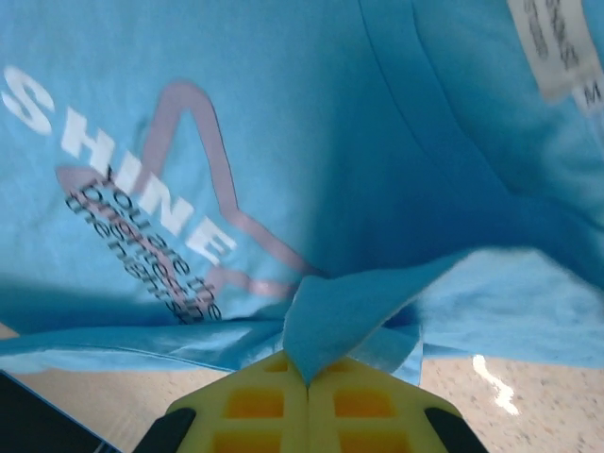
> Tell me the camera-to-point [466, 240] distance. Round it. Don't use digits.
Fifteen centimetres
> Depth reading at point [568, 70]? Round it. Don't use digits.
Eleven centimetres
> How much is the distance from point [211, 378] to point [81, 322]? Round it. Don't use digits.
Fourteen centimetres
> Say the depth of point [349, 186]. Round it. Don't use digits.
Sixteen centimetres
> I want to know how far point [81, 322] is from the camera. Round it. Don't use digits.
Thirty-six centimetres
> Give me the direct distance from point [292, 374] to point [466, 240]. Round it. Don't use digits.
Eleven centimetres
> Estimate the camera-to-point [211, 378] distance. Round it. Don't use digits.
Thirty-three centimetres
